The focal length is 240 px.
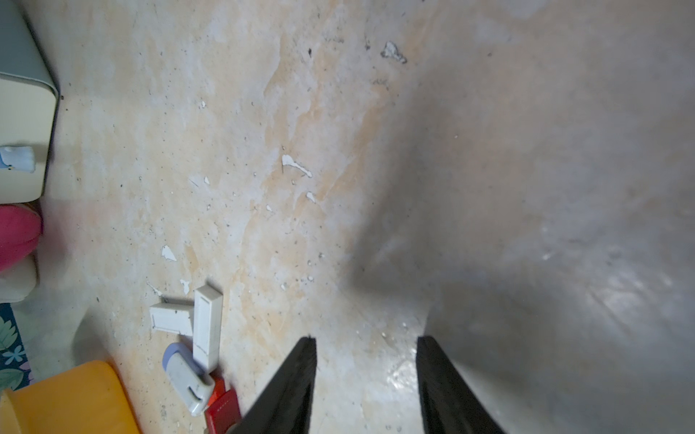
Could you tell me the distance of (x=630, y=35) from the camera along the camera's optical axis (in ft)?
0.207

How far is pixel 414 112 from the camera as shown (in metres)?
0.091

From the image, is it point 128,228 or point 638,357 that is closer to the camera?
point 638,357

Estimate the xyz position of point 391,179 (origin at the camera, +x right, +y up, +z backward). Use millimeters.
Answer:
(15, 12, -98)

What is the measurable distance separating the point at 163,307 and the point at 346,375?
0.523 ft

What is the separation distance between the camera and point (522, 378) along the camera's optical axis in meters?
0.083

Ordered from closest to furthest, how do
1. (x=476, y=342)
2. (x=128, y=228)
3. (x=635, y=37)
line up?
(x=635, y=37) < (x=476, y=342) < (x=128, y=228)

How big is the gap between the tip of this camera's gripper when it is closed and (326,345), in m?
0.033

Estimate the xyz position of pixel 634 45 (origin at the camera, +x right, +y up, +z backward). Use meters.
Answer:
(0.073, 0.041, -0.063)

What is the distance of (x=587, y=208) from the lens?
0.232 feet

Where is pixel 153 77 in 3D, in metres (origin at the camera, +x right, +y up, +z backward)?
(-0.140, 0.089, -0.170)

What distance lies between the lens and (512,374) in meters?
0.085

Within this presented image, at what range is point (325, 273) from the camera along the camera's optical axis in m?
0.118

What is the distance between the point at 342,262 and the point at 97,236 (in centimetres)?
29.6

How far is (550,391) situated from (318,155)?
0.118m

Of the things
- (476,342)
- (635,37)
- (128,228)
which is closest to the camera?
(635,37)

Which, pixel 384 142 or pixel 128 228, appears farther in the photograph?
pixel 128 228

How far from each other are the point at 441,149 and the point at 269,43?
3.81 inches

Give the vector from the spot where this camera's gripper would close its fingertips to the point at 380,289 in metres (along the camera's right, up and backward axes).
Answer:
(0.011, 0.020, -0.010)

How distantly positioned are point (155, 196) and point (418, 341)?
20.9 cm

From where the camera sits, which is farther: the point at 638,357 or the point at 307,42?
the point at 307,42

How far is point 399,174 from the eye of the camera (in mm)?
96

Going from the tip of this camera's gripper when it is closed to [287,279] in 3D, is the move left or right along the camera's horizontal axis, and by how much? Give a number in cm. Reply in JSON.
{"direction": "left", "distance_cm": 3.6}

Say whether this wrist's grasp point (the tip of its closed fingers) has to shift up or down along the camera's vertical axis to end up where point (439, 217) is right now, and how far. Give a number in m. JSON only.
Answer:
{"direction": "up", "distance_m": 0.049}

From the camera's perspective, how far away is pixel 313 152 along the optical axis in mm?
114

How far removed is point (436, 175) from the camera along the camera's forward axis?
0.089 metres
